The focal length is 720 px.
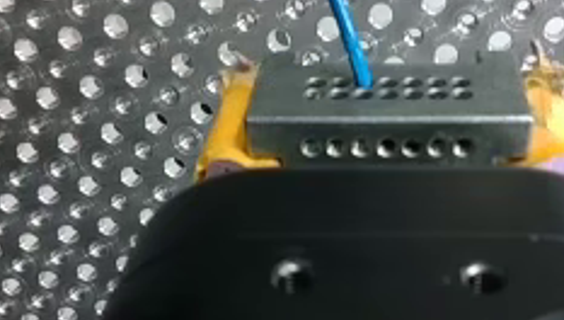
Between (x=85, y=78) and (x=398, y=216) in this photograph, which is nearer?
(x=398, y=216)

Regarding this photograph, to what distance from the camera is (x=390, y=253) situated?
8.1 cm

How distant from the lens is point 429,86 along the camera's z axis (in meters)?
0.124

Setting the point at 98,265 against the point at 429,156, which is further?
the point at 98,265

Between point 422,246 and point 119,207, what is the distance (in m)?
0.261

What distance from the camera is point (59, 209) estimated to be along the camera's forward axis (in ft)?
1.097

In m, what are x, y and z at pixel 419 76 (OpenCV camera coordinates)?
(0.024, -0.015, 0.127)

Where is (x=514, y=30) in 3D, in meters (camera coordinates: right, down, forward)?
(0.085, -0.048, 0.261)

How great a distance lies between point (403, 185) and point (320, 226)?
1.4cm

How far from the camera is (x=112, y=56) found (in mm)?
299

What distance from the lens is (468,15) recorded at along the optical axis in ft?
0.861

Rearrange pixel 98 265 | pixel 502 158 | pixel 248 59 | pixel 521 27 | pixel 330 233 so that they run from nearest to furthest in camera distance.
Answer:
pixel 330 233, pixel 502 158, pixel 521 27, pixel 248 59, pixel 98 265

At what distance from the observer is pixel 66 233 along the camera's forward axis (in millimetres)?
339

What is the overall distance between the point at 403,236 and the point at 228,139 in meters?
0.049

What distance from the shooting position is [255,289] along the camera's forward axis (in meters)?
0.078

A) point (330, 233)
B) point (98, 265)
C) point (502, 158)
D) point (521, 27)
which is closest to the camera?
point (330, 233)

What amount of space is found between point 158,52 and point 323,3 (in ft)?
0.226

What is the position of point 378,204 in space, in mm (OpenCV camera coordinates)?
(12, 6, 89)

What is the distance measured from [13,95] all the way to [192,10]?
0.288 feet

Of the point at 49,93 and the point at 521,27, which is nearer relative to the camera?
the point at 521,27

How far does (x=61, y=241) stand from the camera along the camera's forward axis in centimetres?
34.1

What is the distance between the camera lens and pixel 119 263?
0.340 metres
